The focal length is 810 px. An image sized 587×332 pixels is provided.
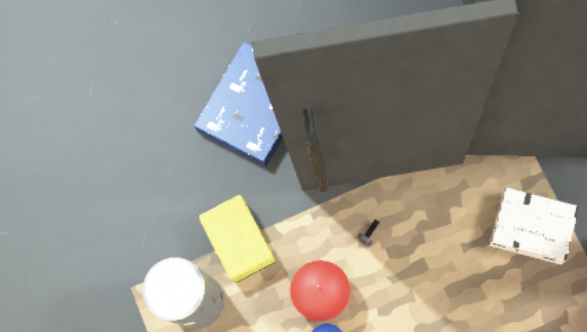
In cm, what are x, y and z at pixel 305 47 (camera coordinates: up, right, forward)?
(8.7, 0.9, 60.8)

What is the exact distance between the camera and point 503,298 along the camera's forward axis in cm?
92.9

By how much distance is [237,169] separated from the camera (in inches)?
39.66

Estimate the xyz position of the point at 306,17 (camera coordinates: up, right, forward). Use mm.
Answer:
(188, 17, 1054)

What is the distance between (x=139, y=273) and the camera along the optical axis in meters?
0.98

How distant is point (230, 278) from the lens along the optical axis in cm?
93.3

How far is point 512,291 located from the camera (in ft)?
3.05

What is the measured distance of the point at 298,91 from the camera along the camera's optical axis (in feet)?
2.24

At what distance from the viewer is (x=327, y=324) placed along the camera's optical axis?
35.94 inches

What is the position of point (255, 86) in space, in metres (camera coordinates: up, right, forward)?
(0.097, -0.046, 1.008)

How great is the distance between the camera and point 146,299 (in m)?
0.85

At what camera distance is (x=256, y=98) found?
3.293ft
